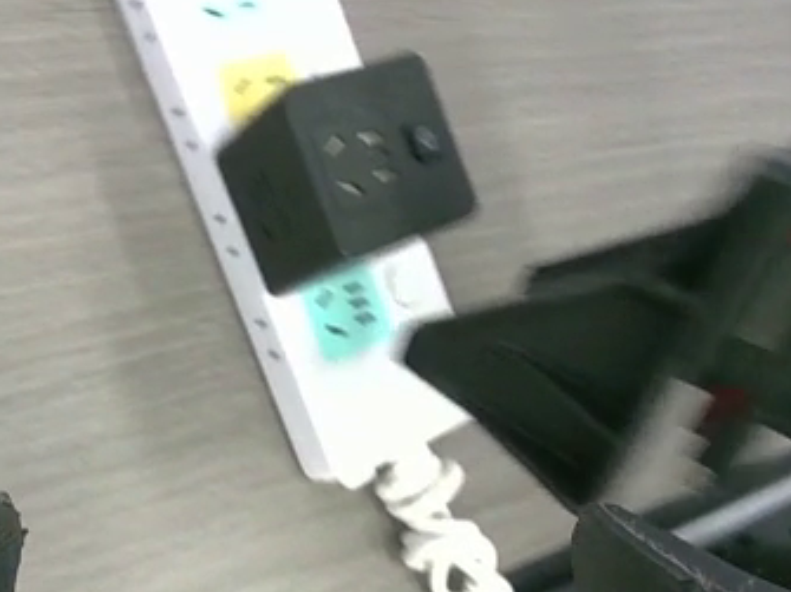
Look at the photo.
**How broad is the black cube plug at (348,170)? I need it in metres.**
about 0.078 metres

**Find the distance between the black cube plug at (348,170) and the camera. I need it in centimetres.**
about 29.2 centimetres

